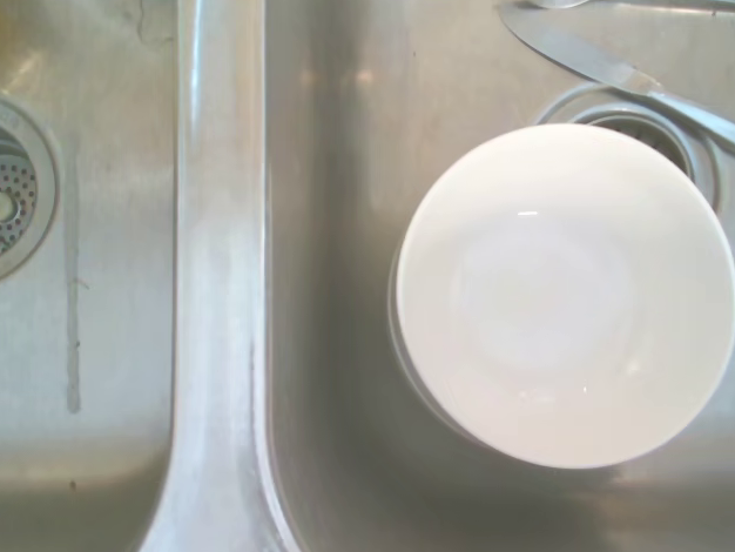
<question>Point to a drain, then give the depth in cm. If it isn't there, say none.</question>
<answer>(632, 125), 40.7 cm</answer>
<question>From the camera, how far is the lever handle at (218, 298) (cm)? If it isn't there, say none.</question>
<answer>none</answer>
